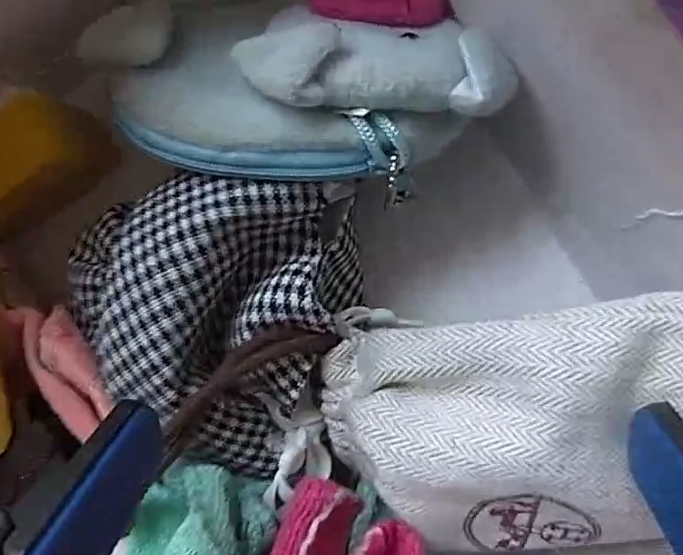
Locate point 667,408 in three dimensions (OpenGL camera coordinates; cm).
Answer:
(6.3, -2.7, -9.5)

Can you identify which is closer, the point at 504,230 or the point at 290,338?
the point at 290,338

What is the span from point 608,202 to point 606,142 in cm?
1.9

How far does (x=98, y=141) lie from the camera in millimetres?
176

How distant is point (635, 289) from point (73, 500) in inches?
5.61

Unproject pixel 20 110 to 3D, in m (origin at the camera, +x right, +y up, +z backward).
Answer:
(-0.105, 0.051, -0.153)

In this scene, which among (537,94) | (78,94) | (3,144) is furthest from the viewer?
(78,94)

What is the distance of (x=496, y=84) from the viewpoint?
0.124m

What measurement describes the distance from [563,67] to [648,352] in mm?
65

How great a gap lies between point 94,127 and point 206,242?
8.1 cm

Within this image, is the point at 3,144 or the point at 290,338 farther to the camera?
the point at 3,144

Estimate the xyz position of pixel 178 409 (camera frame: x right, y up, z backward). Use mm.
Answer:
(-40, -32, -131)

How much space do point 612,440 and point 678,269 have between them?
0.045m

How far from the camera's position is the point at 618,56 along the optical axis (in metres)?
0.093

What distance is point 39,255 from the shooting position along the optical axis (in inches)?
7.64

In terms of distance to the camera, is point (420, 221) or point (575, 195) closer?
point (575, 195)

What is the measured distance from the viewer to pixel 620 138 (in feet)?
0.356

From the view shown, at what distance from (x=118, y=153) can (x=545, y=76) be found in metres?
0.145

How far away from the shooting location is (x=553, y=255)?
0.166 m

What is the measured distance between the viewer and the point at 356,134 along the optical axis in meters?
0.130

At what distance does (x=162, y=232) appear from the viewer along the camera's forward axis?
0.433 ft

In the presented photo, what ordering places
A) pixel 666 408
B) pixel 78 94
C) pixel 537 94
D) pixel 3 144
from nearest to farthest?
pixel 666 408 < pixel 537 94 < pixel 3 144 < pixel 78 94

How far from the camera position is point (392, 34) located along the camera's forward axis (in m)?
0.129
